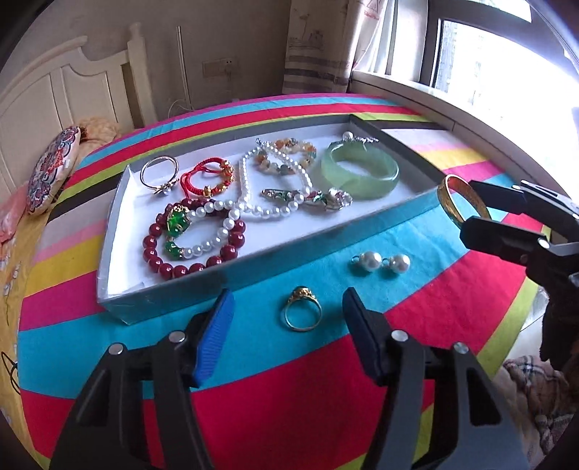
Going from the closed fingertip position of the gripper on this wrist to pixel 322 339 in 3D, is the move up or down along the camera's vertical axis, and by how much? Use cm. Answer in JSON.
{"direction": "down", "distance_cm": 2.1}

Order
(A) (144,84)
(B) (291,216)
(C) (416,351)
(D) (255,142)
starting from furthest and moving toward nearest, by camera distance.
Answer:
(A) (144,84), (D) (255,142), (B) (291,216), (C) (416,351)

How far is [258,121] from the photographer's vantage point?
0.327 metres

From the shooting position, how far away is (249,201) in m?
0.184

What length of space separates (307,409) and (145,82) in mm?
1169

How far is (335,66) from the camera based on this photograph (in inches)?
23.52

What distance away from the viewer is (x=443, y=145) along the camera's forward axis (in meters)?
0.311

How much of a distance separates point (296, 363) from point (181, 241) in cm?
11.6

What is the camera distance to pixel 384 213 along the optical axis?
0.468 feet

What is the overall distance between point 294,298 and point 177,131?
35.5 centimetres

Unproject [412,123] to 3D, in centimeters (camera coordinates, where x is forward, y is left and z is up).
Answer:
(37.2, -25.9, 24.0)

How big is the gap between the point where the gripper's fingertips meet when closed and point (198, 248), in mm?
68

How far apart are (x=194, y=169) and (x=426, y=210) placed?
0.239 meters

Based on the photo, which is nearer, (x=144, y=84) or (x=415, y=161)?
(x=415, y=161)

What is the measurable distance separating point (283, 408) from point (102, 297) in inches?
4.50

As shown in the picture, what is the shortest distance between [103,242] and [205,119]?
33.0 centimetres

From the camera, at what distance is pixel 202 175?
0.699 feet

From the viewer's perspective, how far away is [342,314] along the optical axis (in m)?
0.123

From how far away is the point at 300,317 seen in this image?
0.122m

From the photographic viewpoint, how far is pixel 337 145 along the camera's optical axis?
21.4cm

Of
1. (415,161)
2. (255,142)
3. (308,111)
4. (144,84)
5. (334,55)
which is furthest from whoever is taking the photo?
(144,84)

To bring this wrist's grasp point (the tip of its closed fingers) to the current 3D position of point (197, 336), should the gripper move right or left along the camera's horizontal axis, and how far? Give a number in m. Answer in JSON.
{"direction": "left", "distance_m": 0.035}

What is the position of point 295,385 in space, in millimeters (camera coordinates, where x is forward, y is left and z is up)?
(96, -3, -75)

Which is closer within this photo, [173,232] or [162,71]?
[173,232]

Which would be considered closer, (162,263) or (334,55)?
(162,263)

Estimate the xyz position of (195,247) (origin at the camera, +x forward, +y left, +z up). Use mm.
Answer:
(142, 63, -6)

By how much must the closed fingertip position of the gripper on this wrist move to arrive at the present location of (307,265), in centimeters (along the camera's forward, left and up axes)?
(1.6, -1.2, 1.7)
